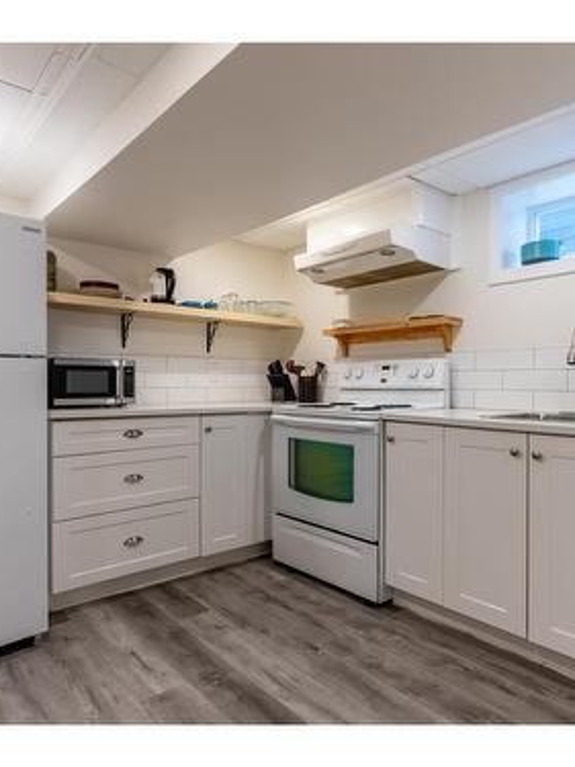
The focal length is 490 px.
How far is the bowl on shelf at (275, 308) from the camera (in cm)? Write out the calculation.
Edges: (252, 307), (294, 309)
True size: about 29.8 cm
Apparent size = sqrt((294 - 252)^2 + (309 - 307)^2) = 42 px
Depth = focal length * true size / apparent size = 490 * 29.8 / 42 = 347.7 cm
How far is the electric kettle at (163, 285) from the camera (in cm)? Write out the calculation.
Edges: (165, 266), (162, 303)
True size: about 23.0 cm
Apparent size = sqrt((165 - 162)^2 + (303 - 266)^2) = 37 px
Depth = focal length * true size / apparent size = 490 * 23.0 / 37 = 304.6 cm
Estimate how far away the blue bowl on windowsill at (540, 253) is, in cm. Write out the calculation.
Edges: (519, 254), (561, 247)
True size: about 20.6 cm
Apparent size = sqrt((561 - 519)^2 + (254 - 247)^2) = 43 px
Depth = focal length * true size / apparent size = 490 * 20.6 / 43 = 234.7 cm
